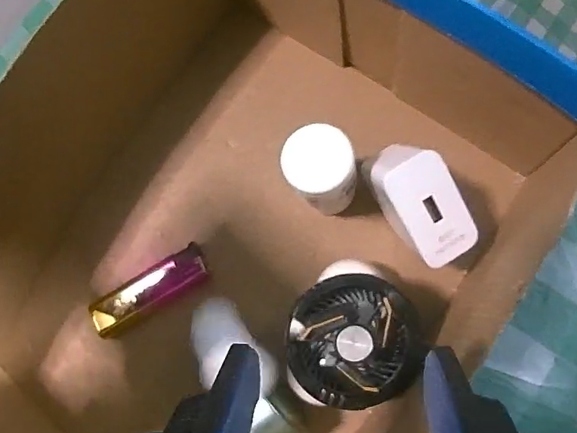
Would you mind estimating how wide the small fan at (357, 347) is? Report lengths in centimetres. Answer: 5.7 centimetres
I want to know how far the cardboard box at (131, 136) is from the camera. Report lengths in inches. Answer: 10.4 inches
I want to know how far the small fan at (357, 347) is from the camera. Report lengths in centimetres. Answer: 18.6 centimetres
